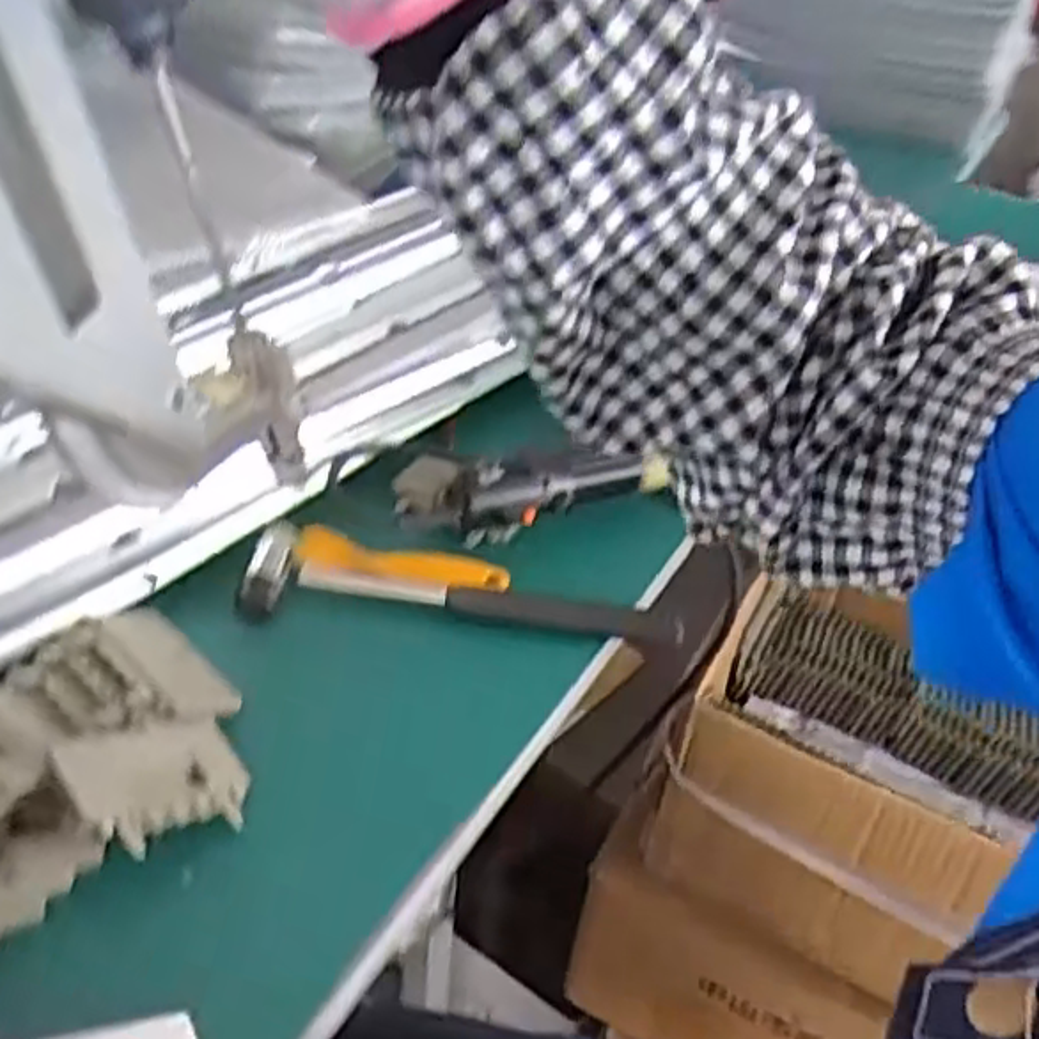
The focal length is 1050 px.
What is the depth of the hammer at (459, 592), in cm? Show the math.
Opposite edges: (240, 586), (679, 622)
Physical size across the view ≈ 24.6 cm
Size in pixels = √((679 - 240)² + (622 - 586)²) = 440 px
Distance from the camera = focal length · physical size / size in pixels = 1050 · 24.6 / 440 = 58.7 cm
